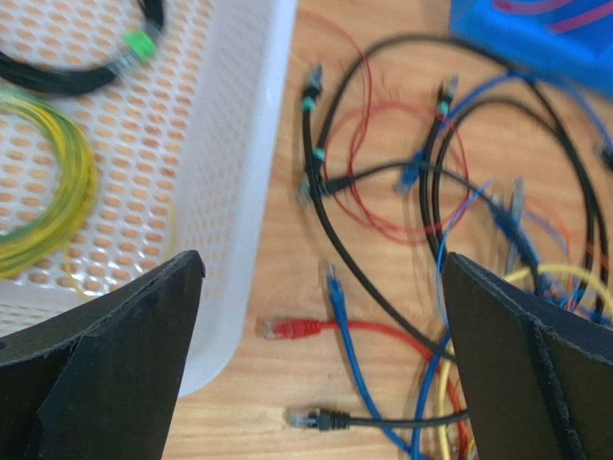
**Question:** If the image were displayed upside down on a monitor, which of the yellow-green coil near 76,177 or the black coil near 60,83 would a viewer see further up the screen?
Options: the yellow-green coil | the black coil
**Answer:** the yellow-green coil

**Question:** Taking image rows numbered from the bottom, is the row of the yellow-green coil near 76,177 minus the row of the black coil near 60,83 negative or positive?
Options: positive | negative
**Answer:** negative

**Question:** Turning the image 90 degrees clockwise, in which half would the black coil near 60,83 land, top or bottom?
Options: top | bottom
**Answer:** top

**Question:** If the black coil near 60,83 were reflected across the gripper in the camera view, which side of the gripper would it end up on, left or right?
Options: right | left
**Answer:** right

